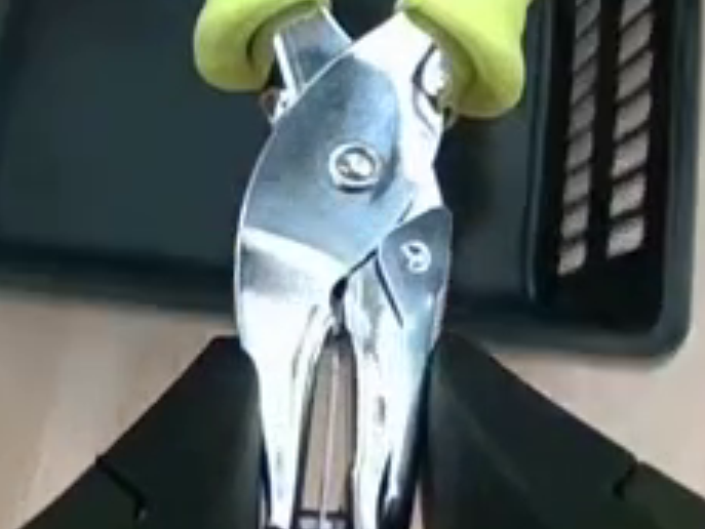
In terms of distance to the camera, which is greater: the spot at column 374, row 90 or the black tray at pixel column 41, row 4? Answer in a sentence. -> Between the black tray at pixel column 41, row 4 and the spot at column 374, row 90, the one that lies farther from the camera is the black tray at pixel column 41, row 4.
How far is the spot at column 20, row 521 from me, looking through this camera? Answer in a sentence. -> The distance from the camera to the spot at column 20, row 521 comes out to 20.2 cm.
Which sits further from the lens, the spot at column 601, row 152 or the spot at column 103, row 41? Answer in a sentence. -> Of the spot at column 103, row 41 and the spot at column 601, row 152, the more distant from the viewpoint is the spot at column 103, row 41.
